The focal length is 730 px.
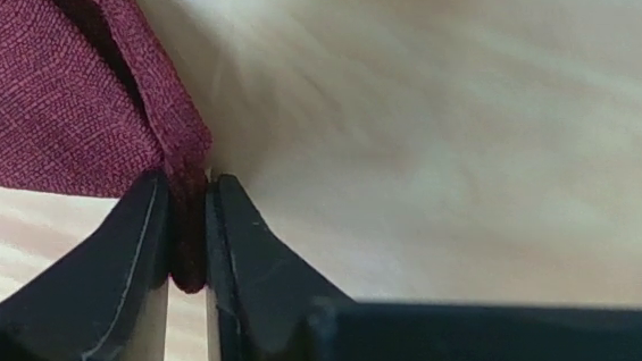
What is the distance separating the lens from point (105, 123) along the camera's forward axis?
0.462 feet

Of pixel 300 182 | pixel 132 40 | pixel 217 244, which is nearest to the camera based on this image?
pixel 217 244

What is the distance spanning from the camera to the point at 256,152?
5.73 inches

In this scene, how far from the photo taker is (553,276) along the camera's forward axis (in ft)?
0.51

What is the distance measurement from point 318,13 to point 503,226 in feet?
0.18

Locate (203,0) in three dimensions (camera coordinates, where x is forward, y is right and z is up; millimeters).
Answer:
(128, -21, 32)

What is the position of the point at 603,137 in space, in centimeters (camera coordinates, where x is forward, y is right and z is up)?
(13.6, 4.8, 0.8)

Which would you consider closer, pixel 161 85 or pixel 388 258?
pixel 161 85

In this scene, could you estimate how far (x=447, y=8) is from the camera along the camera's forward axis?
0.410ft

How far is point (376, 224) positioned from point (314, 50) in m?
0.04

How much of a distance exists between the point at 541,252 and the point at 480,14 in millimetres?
51

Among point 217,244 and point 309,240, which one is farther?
point 309,240

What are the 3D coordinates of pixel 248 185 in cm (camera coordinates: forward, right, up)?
(15.1, -1.5, -0.1)

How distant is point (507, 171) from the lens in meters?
0.14

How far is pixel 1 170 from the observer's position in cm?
14.8

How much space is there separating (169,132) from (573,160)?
0.07 metres

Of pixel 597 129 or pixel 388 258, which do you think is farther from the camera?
pixel 388 258

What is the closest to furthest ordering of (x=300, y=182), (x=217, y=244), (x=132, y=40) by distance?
(x=217, y=244) → (x=132, y=40) → (x=300, y=182)

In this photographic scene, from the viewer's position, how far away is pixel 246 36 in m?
0.13

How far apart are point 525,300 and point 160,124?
0.08 metres

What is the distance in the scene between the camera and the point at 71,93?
137 millimetres

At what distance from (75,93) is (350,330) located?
115 mm

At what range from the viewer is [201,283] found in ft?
0.51
